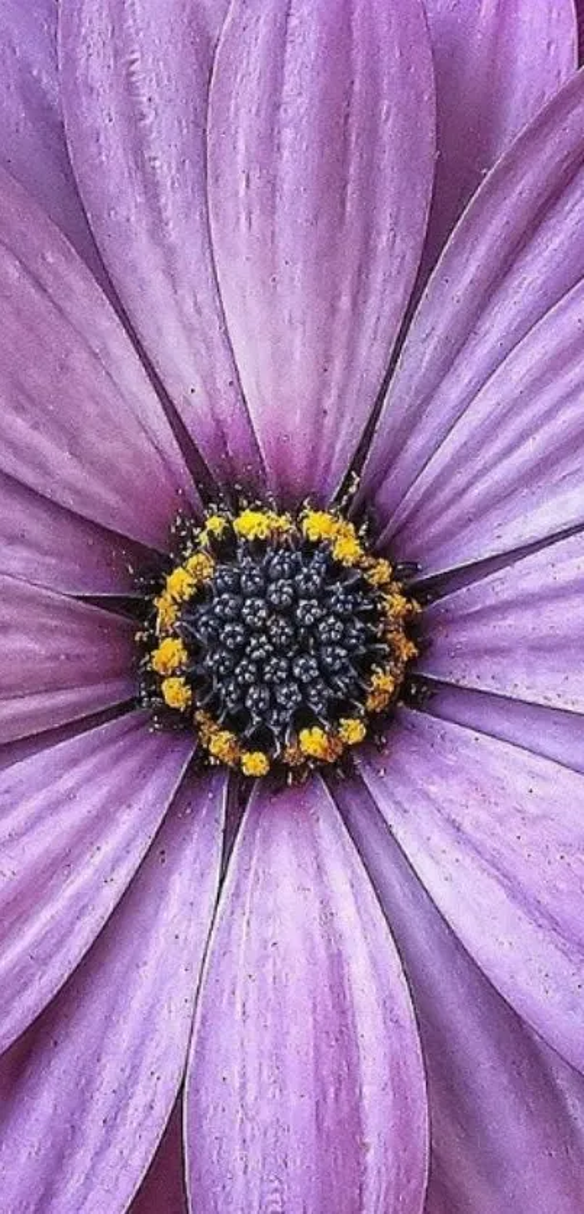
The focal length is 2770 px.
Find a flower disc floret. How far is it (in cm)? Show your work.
Pixel: (276, 639)
Opposite edges: (157, 712), (391, 567)
Span in pixels = √((391 − 157)² + (712 − 567)²) = 275 px
Real span ≈ 1.3 cm
Depth = focal length × real span ÷ span in pixels = 2770 × 1.3 ÷ 275 = 13.1 cm
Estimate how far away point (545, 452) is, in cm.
12.4
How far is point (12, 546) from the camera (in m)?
0.124
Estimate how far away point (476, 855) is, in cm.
12.2
